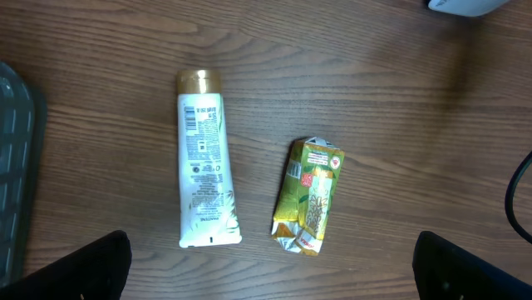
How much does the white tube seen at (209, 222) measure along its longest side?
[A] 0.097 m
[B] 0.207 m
[B] 0.207 m
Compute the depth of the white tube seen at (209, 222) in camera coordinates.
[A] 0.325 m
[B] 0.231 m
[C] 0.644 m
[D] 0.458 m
[A] 0.325 m
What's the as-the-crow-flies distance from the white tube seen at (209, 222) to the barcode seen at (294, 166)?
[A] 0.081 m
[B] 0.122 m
[B] 0.122 m
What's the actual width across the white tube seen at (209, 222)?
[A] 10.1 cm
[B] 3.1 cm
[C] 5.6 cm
[C] 5.6 cm
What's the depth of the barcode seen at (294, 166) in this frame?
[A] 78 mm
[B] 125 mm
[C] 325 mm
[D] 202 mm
[C] 325 mm
